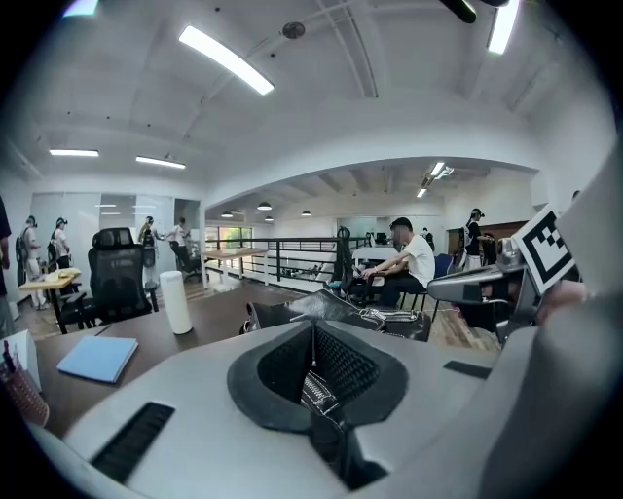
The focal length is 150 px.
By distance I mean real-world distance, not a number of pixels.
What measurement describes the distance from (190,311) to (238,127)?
4203 mm

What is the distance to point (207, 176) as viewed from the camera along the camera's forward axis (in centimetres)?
421.9

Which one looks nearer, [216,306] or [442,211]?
[216,306]

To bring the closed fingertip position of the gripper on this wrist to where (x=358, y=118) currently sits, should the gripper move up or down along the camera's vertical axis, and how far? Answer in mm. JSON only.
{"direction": "up", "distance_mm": 2247}

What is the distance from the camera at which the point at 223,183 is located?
3.786m

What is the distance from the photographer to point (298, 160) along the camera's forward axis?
2.533 metres

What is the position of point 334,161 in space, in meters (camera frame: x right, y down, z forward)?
(0.357, -1.442, 2.195)

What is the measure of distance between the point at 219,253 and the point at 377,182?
225.71 inches

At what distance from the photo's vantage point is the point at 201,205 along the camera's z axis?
4.242 metres

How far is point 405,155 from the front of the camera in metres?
1.659

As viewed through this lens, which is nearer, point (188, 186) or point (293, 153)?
point (293, 153)

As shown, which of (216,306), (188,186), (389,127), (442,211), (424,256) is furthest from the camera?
(442,211)

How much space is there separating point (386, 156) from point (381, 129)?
52.2 centimetres

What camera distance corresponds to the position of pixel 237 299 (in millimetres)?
632

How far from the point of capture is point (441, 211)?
4862mm

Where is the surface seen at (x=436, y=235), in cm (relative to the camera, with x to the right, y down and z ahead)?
(528.7, -56.7, 515.6)

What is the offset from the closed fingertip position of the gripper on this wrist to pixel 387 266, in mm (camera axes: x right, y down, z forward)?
(844, 150, 1437)

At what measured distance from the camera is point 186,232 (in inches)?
157.31

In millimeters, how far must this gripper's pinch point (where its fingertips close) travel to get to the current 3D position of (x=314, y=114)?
3431

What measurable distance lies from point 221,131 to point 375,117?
11.773 ft

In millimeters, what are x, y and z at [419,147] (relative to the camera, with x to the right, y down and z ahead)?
(1499, -1426, 1552)

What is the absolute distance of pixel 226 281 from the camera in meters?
2.165

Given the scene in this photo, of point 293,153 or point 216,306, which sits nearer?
point 216,306

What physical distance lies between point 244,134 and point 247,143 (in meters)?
0.272

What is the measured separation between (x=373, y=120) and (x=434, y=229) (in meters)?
5.532

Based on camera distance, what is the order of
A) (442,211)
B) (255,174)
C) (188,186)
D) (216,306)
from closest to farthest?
(216,306), (255,174), (188,186), (442,211)

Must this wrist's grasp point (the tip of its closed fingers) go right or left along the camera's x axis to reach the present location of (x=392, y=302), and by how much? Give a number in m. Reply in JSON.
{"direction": "right", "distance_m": 0.892}
